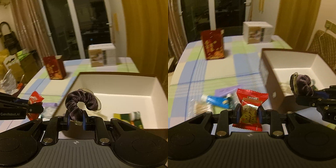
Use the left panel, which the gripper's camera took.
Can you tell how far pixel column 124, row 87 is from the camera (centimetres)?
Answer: 39.5
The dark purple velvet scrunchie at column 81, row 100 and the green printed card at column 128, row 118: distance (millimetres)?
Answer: 262
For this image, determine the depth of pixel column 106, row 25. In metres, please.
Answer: 1.468
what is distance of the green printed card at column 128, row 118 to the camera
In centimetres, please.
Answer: 31.4
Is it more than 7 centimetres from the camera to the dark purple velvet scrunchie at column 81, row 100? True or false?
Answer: True.
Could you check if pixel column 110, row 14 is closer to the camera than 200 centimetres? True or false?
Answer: True.
